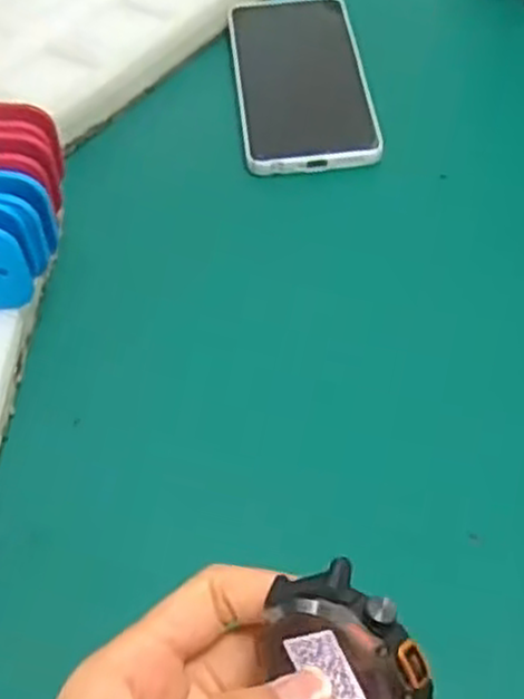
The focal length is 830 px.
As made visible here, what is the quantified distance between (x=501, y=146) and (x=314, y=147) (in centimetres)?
10.9

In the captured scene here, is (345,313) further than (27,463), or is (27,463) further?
(345,313)

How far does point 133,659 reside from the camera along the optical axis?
222 mm

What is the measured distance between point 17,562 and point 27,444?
0.05 m

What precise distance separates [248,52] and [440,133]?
13.7 cm

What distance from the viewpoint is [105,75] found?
504mm

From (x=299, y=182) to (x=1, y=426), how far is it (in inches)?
8.54

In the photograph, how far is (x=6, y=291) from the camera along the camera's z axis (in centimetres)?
37.4

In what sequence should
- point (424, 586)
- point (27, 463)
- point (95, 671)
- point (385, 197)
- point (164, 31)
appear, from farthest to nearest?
point (164, 31)
point (385, 197)
point (27, 463)
point (424, 586)
point (95, 671)

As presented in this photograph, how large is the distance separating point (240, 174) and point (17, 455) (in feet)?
0.69

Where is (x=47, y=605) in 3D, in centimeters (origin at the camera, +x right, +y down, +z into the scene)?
(-8.6, 10.3, 33.2)

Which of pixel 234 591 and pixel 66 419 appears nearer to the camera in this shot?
pixel 234 591

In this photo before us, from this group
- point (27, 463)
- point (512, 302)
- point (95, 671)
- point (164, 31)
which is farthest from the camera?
point (164, 31)

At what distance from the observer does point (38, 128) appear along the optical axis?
403 mm

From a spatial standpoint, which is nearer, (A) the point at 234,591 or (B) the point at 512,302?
(A) the point at 234,591

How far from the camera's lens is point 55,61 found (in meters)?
0.52

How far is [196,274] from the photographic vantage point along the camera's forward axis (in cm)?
43.5

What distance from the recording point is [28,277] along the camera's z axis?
0.38 m

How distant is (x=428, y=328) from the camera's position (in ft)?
1.38

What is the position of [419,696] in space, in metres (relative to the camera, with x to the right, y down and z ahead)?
(0.037, 0.082, 0.192)

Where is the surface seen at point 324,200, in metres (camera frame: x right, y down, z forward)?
(0.036, -0.084, 0.472)

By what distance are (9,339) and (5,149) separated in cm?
8.7

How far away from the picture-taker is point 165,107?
1.708 feet
